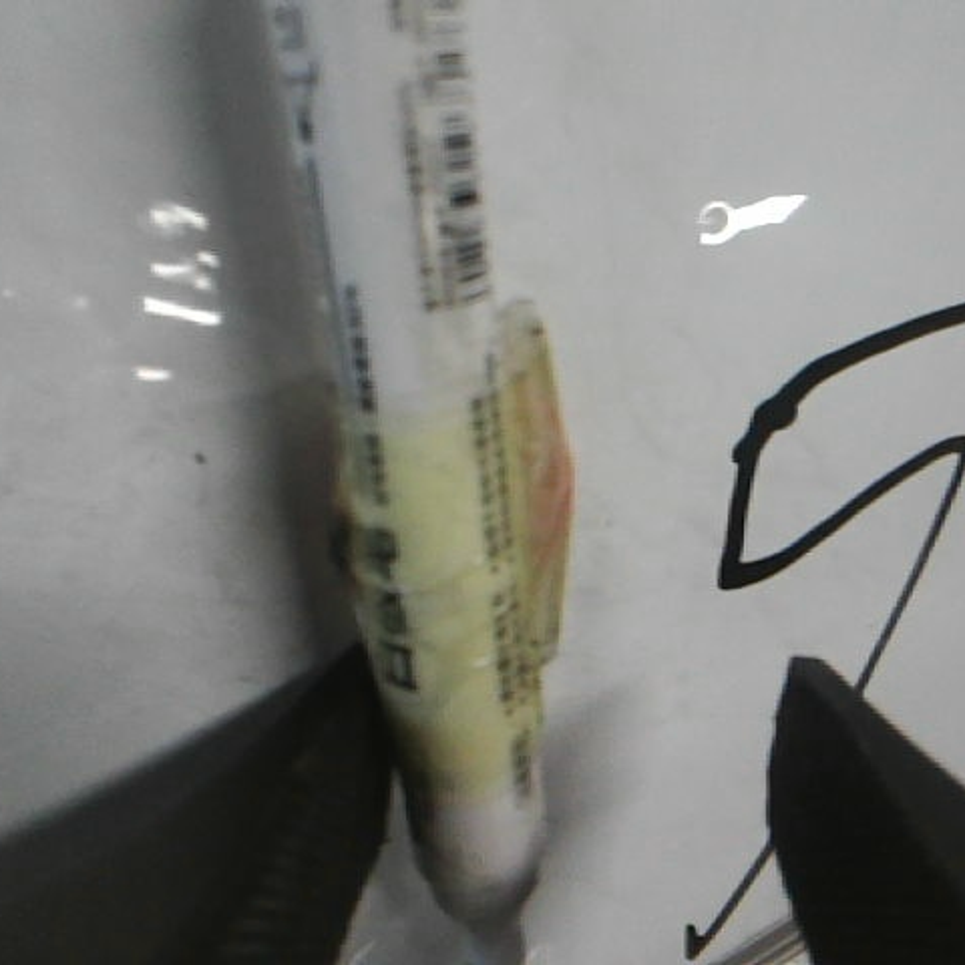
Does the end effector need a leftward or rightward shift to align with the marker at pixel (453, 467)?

Left

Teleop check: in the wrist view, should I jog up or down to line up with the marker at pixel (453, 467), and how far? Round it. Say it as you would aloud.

Up by four centimetres

